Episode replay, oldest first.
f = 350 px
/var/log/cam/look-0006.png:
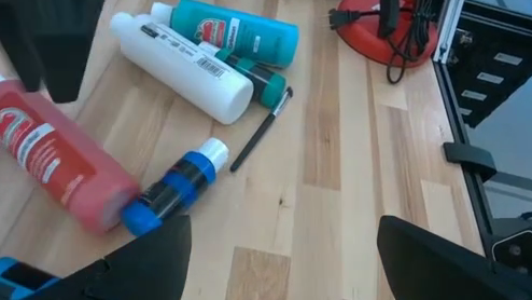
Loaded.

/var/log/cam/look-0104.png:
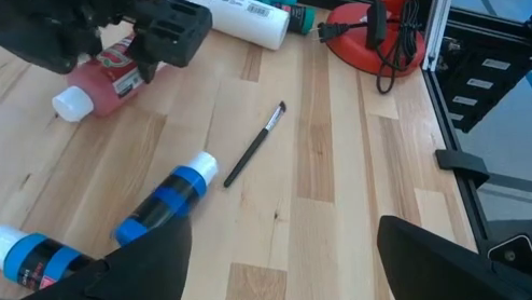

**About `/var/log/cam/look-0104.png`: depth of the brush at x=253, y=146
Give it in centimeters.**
Approximately 35.2 centimetres

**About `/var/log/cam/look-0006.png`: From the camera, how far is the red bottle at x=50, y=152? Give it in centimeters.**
Approximately 23.8 centimetres

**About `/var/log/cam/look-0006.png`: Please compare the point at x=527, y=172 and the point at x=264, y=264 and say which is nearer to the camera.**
The point at x=264, y=264

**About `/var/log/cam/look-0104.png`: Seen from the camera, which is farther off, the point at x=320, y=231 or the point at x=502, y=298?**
The point at x=320, y=231

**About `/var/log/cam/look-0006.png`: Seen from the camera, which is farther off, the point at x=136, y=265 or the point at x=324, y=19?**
The point at x=324, y=19

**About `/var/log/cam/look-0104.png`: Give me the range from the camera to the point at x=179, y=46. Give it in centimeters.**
Approximately 25.6 centimetres

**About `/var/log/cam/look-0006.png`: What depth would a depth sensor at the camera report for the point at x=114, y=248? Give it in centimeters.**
Approximately 25.5 centimetres

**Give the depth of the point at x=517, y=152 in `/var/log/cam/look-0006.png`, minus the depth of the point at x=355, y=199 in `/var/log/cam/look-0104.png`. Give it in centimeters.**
144.7 centimetres

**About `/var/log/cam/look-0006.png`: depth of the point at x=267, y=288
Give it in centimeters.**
Approximately 26.0 centimetres

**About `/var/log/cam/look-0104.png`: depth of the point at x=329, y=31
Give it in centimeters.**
Approximately 47.5 centimetres

